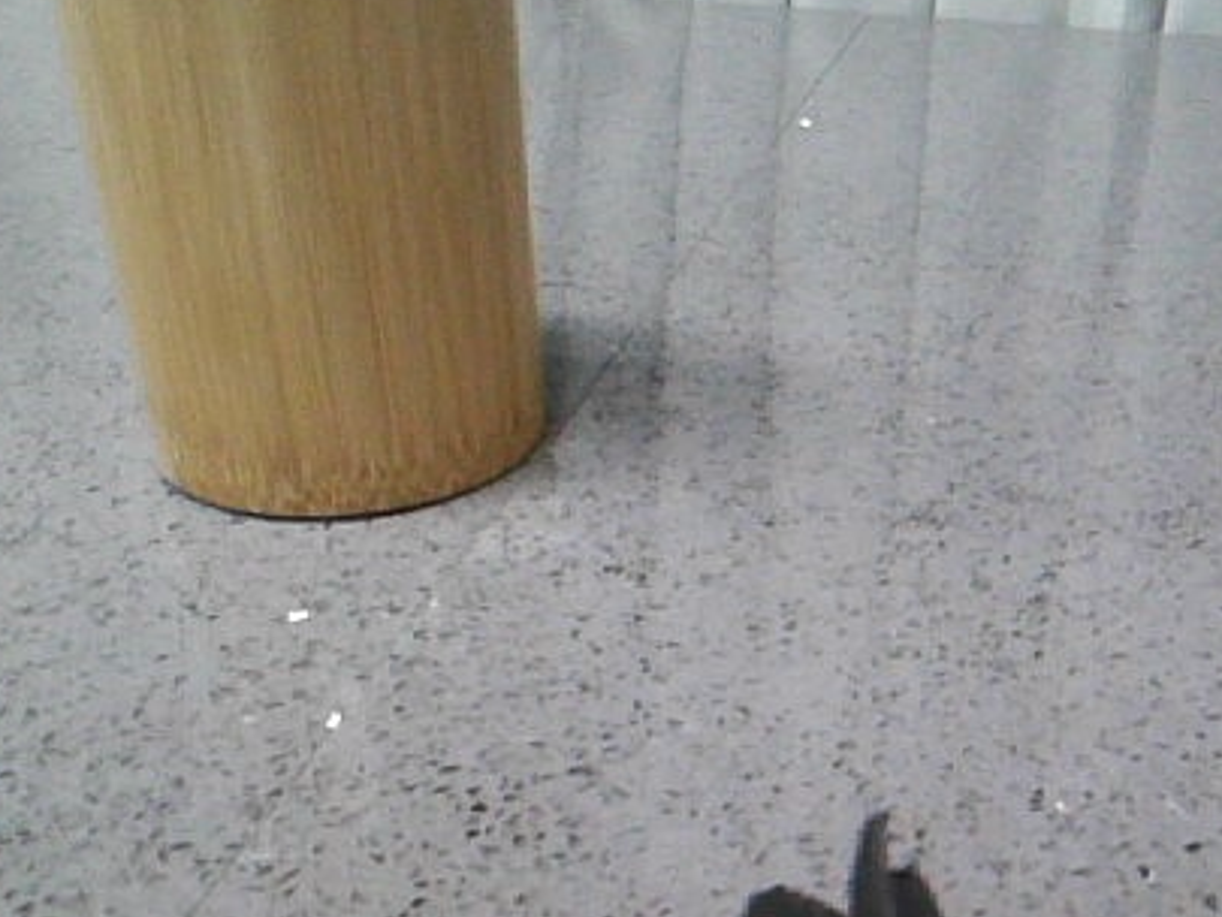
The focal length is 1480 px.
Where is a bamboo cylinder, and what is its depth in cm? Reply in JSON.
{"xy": [312, 191], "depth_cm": 26.0}
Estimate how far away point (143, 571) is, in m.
0.28
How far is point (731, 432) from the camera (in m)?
0.33
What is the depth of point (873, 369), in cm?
36.4
